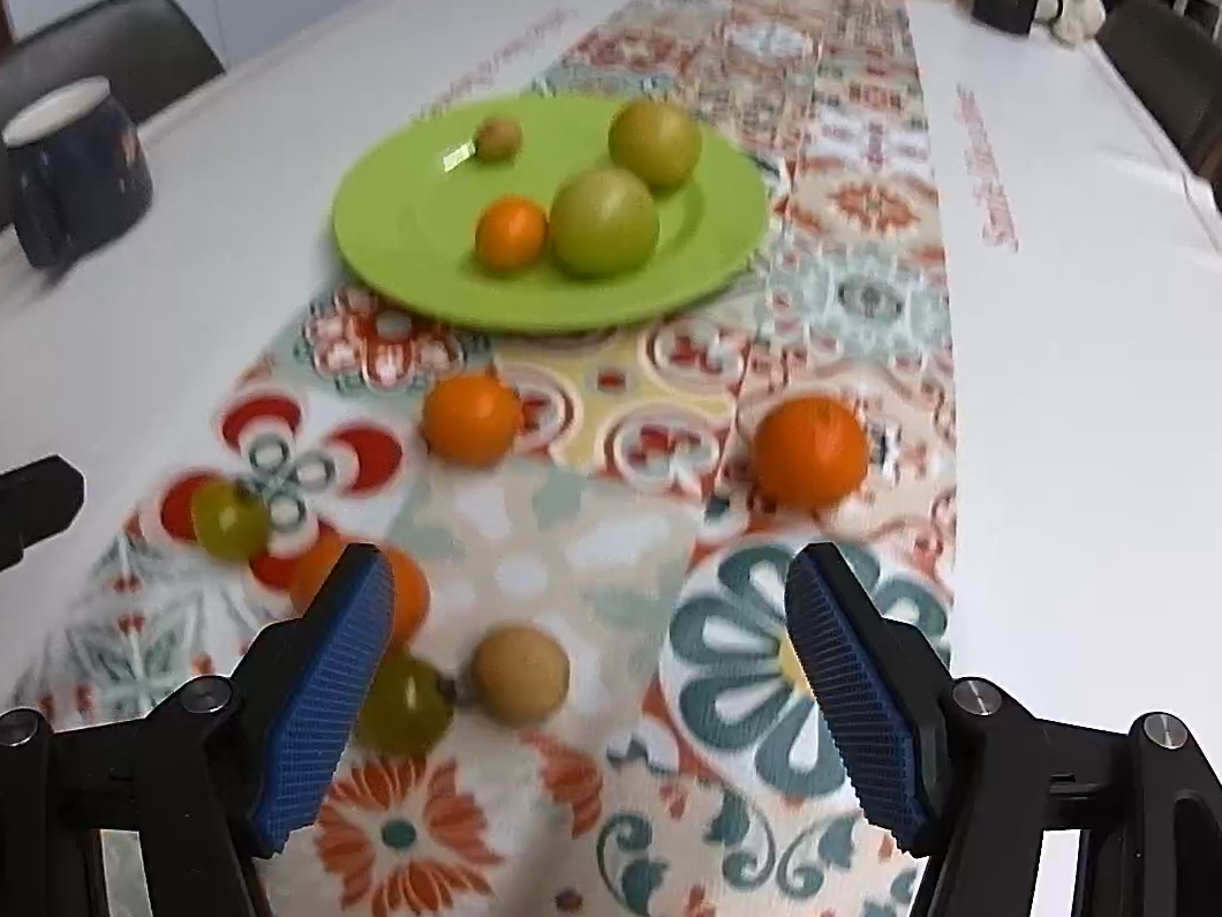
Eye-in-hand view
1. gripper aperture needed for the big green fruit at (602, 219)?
4.5 cm
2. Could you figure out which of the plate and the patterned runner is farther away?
the plate
